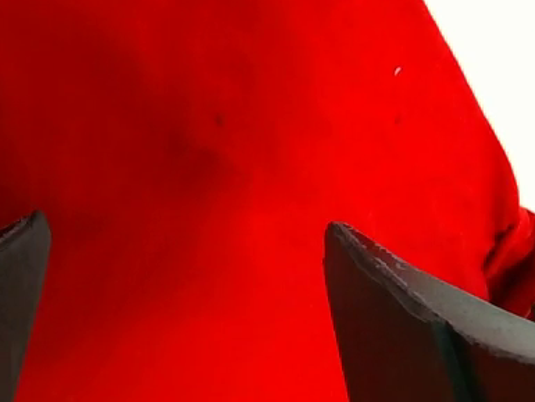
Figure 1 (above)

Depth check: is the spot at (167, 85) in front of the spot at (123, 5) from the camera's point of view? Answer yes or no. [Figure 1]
no
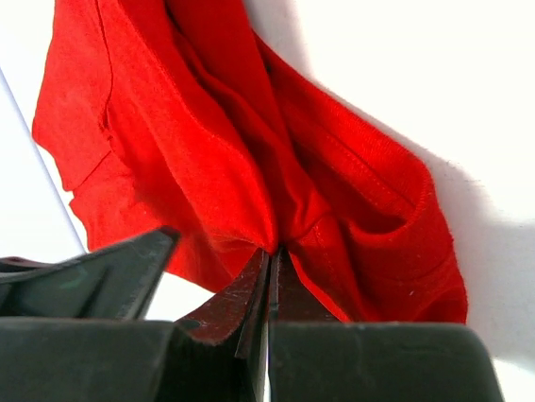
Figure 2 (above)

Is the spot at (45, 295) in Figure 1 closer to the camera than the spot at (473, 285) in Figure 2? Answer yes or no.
no
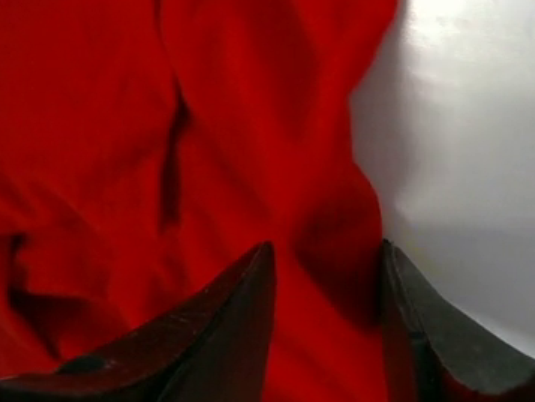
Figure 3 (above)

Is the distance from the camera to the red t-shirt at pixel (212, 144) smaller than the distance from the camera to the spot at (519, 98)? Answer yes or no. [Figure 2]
no
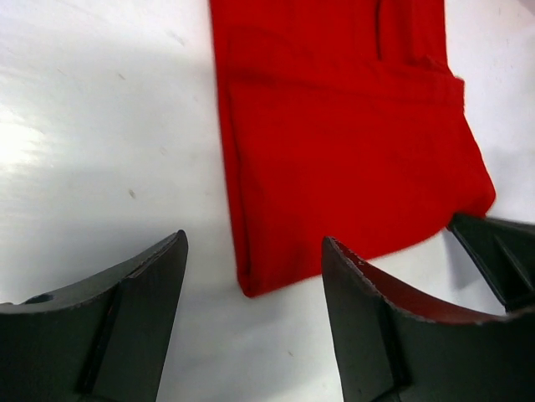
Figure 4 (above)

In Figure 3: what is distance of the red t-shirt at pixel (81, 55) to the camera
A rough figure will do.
approximately 173 mm
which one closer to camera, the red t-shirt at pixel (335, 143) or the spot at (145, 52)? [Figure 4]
the spot at (145, 52)
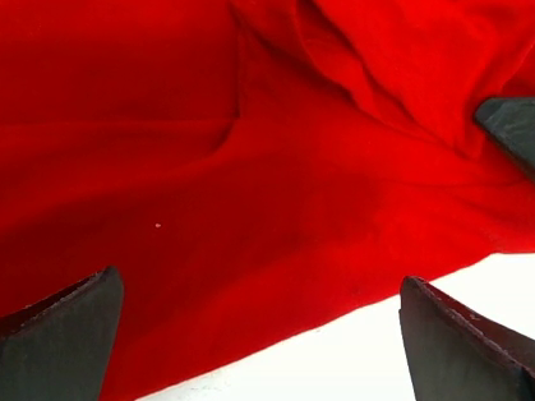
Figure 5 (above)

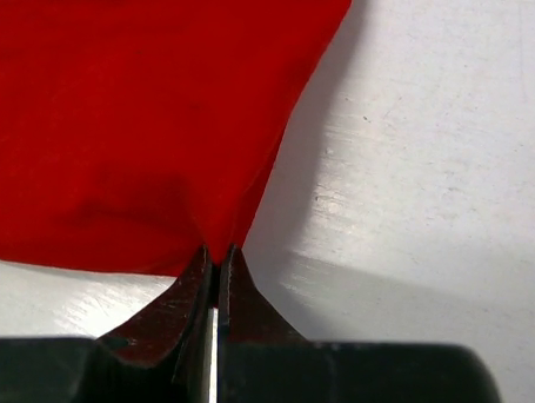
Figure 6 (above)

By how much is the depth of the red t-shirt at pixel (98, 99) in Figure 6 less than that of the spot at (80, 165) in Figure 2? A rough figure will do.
254 mm
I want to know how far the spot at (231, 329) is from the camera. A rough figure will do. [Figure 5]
approximately 197 mm
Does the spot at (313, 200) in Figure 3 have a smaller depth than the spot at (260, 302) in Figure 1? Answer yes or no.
yes
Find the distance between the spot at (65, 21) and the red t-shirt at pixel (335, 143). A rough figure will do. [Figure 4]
approximately 150 mm
